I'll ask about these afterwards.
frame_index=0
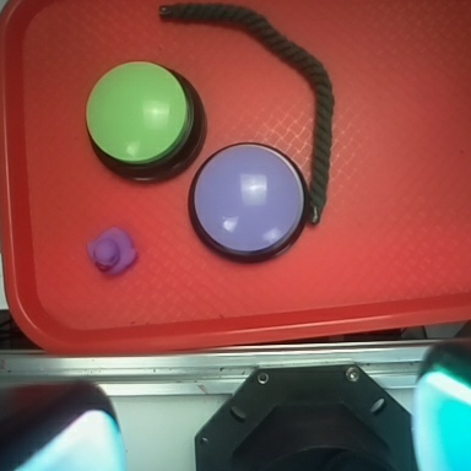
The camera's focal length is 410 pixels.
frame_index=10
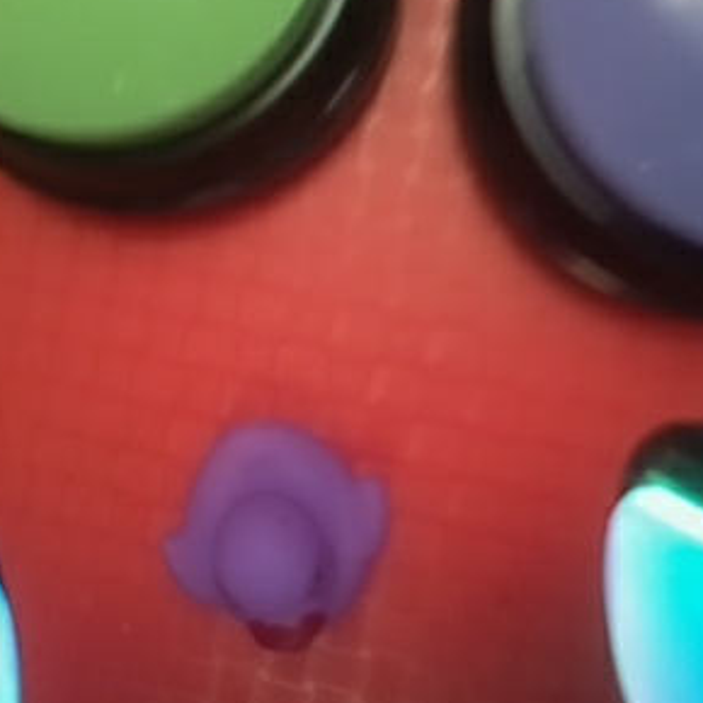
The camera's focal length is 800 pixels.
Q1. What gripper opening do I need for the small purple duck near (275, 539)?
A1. about 3.2 cm

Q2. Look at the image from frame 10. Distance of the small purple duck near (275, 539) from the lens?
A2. about 11.7 cm

